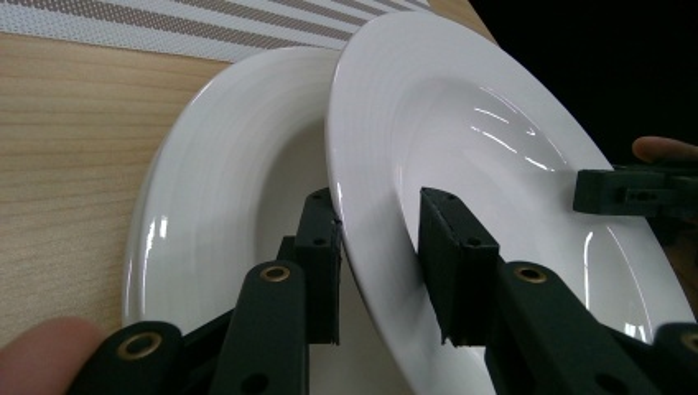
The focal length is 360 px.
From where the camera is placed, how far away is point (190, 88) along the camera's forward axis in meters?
0.162

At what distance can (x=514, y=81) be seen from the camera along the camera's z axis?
20.0 cm

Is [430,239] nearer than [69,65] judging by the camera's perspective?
Yes

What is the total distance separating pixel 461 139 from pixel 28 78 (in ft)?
0.586

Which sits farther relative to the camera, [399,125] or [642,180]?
[642,180]

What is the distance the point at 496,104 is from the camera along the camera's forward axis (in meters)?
0.188

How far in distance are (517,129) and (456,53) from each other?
5.5cm

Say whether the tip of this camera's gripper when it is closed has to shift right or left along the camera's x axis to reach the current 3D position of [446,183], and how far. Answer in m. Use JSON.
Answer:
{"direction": "right", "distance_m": 0.036}

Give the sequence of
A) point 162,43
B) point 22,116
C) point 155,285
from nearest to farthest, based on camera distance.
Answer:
point 155,285, point 22,116, point 162,43

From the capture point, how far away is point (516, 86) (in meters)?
0.199

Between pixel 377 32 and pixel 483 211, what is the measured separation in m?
0.099

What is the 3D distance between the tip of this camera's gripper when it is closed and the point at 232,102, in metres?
0.061

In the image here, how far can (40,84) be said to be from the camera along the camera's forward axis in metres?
0.124

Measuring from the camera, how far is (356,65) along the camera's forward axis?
10.7 cm

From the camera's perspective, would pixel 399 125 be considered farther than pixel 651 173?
No

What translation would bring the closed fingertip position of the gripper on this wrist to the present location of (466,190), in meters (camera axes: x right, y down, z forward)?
(0.048, -0.011, 0.061)

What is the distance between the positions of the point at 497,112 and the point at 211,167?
15.2 cm

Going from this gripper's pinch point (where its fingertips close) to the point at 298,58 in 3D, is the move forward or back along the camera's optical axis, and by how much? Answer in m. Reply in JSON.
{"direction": "forward", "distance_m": 0.029}

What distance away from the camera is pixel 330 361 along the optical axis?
0.117 meters

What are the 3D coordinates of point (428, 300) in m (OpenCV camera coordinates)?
(0.021, 0.027, 0.094)

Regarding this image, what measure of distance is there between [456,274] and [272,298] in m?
0.037

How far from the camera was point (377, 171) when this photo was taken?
0.099m

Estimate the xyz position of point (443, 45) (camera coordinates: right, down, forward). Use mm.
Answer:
(45, -73, 171)

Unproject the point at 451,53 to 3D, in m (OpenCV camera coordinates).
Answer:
(0.050, -0.071, 0.174)

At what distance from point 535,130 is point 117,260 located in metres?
0.203

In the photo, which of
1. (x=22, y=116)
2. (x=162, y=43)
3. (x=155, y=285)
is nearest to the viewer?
(x=155, y=285)

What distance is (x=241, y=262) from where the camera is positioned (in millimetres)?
101
